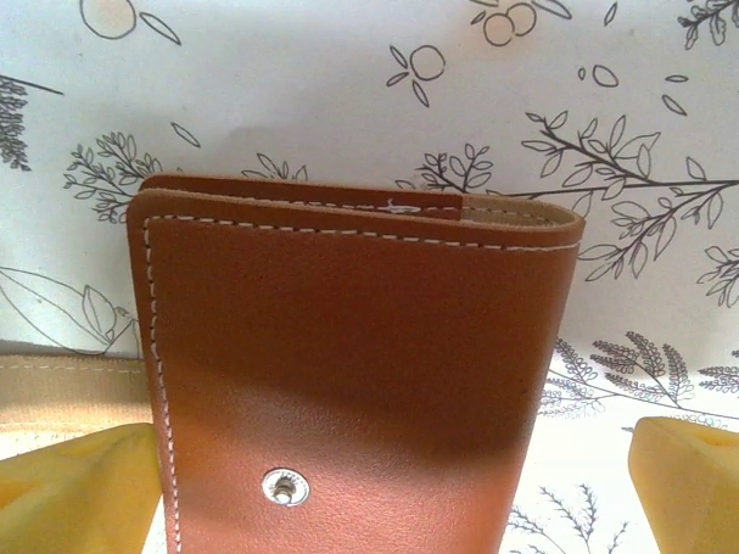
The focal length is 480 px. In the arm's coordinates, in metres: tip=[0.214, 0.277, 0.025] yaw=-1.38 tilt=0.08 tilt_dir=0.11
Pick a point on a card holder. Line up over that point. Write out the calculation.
Card holder: pixel (367, 373)
Spot straight below the gripper: (399, 442)
Error right in the image ≈ -0.005 m
Error up in the image ≈ 0.021 m
Image right, in the arm's axes = (cos(yaw), sin(yaw)) = (cos(-1.38), sin(-1.38)) = (0.190, -0.982)
Image up, in the arm's axes = (-sin(yaw), cos(yaw)) = (0.982, 0.190)
Move = error right · image right + error up · image up = -0.005 · (0.190, -0.982) + 0.021 · (0.982, 0.190) = (0.020, 0.009) m
Target = tip + move = (0.214, 0.277) + (0.020, 0.009) = (0.234, 0.286) m
Length of the move = √(0.020² + 0.009²) = 0.022 m
Lined up to begin with (within 0.02 m)? 0.022 ≥ 0.02, so no
